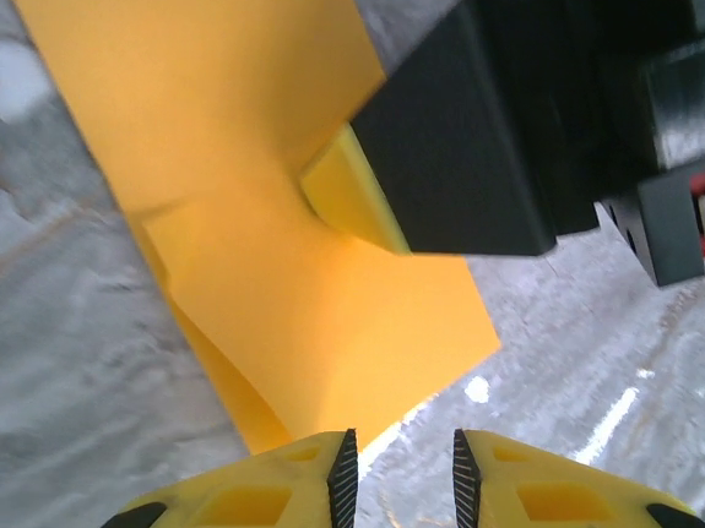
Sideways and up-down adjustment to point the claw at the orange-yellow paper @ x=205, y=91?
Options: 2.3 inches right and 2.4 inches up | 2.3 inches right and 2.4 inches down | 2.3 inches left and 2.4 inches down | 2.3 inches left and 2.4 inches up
2.3 inches left and 2.4 inches up

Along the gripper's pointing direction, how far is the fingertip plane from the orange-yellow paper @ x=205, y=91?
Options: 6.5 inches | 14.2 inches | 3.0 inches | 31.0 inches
3.0 inches

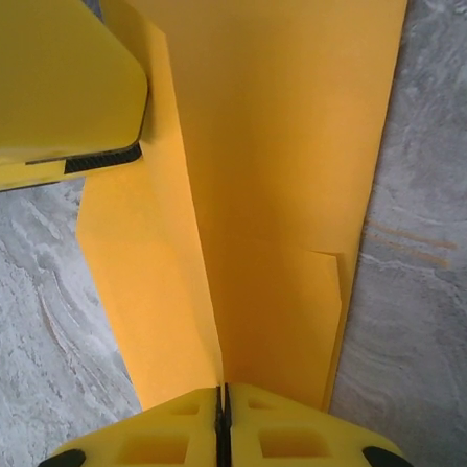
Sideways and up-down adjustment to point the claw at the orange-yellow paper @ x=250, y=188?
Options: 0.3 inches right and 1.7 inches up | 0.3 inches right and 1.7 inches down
0.3 inches right and 1.7 inches up

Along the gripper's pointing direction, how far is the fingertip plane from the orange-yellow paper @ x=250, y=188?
1.1 inches.

